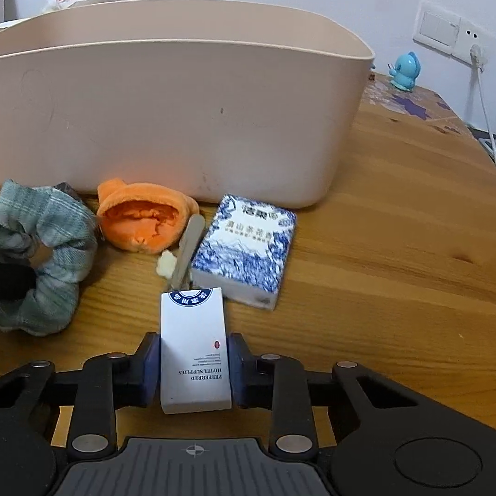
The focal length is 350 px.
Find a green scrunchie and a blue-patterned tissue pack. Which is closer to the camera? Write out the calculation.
Green scrunchie: pixel (22, 219), depth ≈ 15.5 cm
Blue-patterned tissue pack: pixel (244, 250), depth ≈ 18.9 cm
Comparison: 15.5 < 18.9
Closer: green scrunchie
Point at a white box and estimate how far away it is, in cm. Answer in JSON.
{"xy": [195, 373], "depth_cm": 13.4}
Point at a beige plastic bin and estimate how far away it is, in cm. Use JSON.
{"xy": [208, 99], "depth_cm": 16.8}
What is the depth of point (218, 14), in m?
0.29
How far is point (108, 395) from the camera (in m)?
0.08
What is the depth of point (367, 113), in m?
0.38
